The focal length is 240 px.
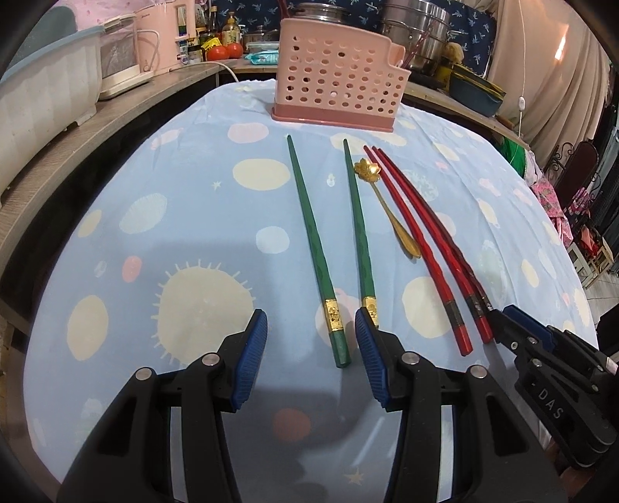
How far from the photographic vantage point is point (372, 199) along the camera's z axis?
0.203 m

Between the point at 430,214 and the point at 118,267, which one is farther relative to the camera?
the point at 430,214

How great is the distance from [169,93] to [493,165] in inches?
24.17

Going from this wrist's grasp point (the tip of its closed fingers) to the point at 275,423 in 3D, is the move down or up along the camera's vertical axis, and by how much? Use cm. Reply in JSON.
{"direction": "down", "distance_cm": 5.1}

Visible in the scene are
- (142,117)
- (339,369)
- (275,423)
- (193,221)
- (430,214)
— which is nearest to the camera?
(275,423)

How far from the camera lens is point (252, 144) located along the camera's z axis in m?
0.237

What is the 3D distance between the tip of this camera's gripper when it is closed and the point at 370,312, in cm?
3.6

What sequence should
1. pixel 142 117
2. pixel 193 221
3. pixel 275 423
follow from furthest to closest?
1. pixel 142 117
2. pixel 193 221
3. pixel 275 423

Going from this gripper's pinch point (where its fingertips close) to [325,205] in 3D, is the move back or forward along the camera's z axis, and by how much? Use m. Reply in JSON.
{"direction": "forward", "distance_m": 0.060}

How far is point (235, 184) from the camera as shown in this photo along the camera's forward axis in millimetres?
194

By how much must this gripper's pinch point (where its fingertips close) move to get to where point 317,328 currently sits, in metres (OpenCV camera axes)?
(0.004, 0.009, -0.001)

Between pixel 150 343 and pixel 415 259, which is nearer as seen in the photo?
pixel 150 343

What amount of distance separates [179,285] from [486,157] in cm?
53.3

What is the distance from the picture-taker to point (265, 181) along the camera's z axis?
0.200 metres

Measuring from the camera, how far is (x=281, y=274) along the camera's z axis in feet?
0.485

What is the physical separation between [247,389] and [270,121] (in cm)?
30.3

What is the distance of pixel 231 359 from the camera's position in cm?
7.9

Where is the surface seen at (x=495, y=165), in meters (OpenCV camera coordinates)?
(0.365, -0.170, 0.341)

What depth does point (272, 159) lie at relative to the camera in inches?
8.73

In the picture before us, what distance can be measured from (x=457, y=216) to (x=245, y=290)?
0.684ft

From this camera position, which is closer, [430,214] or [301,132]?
[430,214]

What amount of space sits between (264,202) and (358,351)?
0.422 ft

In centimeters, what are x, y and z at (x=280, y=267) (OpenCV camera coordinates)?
(-1.9, 1.0, 15.1)

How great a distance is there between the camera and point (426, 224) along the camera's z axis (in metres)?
0.192

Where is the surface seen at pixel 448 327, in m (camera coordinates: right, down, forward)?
(0.093, 0.052, 0.136)

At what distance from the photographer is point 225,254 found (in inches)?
5.95

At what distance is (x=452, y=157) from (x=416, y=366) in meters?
0.350
